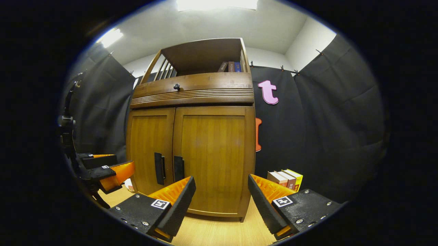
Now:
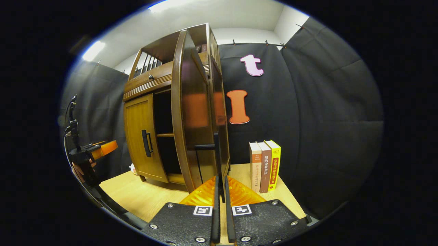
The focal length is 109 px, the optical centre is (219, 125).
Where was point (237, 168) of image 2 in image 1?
hidden
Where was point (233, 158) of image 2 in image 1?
hidden
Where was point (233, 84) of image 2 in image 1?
hidden
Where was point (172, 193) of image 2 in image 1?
hidden
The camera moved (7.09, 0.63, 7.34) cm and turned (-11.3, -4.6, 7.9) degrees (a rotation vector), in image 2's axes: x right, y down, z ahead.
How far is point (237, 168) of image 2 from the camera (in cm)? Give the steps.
Same point in image 1: hidden, so can't triangulate
Estimated depth ≈ 60.5 cm
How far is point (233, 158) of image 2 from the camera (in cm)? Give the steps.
Same point in image 1: hidden, so can't triangulate
Estimated depth ≈ 70.0 cm
